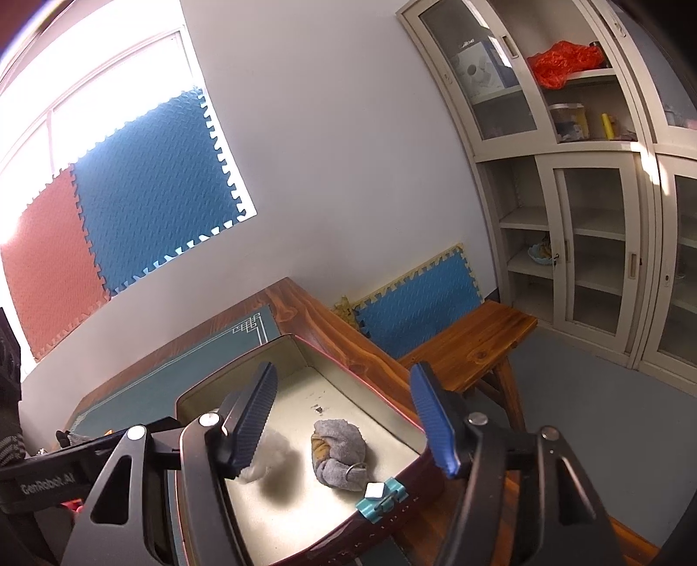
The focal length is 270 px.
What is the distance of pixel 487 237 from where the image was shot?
3.783 ft

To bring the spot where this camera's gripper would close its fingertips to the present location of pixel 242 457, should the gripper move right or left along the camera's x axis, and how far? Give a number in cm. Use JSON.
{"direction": "left", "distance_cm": 3.0}

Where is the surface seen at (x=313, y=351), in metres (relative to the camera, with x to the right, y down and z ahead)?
(-0.033, 0.060, 0.290)

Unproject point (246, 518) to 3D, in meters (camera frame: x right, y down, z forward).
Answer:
(-0.081, 0.185, 0.156)

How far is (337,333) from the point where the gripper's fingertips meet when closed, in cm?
27.2

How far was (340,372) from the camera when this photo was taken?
0.782ft

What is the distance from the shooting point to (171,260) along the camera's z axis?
70.2 centimetres

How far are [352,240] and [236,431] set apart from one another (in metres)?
0.869

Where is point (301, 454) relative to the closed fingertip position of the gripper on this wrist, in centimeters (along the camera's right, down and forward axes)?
(-3.9, 10.6, 8.2)

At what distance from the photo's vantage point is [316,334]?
42.3cm

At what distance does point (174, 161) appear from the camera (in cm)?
64.2

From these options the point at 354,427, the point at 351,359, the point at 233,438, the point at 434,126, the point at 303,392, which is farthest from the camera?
the point at 434,126

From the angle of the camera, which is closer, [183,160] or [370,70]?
[183,160]

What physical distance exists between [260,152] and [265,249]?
1.037 ft

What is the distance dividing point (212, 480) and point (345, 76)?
1.103 m

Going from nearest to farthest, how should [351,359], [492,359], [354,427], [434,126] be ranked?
[354,427] → [351,359] → [492,359] → [434,126]

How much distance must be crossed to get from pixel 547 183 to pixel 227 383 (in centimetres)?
114.6

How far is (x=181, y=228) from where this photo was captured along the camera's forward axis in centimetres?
70.6

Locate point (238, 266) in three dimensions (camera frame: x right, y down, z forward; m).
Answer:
(-0.324, -0.096, 0.784)

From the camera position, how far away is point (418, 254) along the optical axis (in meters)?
1.017

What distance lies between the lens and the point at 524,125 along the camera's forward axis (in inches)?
27.44

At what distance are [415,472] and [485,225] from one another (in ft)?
4.205

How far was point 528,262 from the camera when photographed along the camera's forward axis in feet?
3.711

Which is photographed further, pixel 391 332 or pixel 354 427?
pixel 391 332

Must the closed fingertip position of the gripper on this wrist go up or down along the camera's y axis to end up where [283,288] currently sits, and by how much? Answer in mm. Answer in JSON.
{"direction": "up", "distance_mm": 63}

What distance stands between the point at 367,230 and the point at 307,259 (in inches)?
9.25
